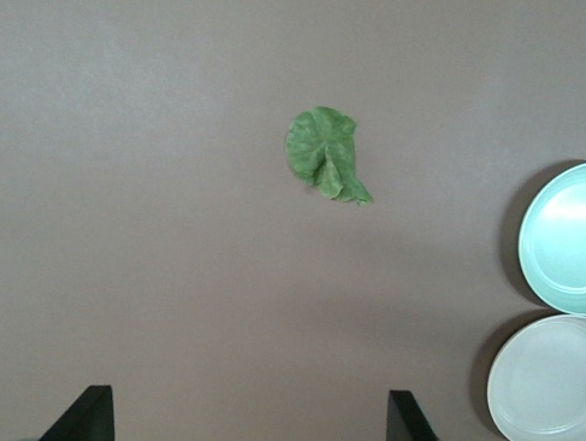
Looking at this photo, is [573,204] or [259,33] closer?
[259,33]

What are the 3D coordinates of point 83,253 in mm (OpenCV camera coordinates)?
(-264, 42, 577)

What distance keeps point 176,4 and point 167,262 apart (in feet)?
1.012

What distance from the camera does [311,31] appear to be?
56.2cm

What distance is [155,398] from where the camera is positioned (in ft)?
1.992

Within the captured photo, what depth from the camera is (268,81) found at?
566 mm

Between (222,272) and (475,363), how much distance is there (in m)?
0.363

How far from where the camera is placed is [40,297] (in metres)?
0.581

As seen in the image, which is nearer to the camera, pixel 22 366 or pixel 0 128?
pixel 0 128

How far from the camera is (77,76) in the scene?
55.1 cm

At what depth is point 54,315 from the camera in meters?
0.585

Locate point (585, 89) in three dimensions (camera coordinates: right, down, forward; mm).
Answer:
(364, -163, 592)

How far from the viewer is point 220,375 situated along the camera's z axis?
1.998 ft

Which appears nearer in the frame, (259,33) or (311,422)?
(259,33)

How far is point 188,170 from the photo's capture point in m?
0.573

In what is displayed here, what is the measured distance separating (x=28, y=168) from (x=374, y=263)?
0.447 m

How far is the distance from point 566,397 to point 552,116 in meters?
0.375

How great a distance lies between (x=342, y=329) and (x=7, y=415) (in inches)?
18.09

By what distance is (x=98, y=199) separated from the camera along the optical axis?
570mm

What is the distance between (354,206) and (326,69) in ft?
0.559

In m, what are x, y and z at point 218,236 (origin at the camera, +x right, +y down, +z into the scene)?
(-0.094, 0.021, 0.586)
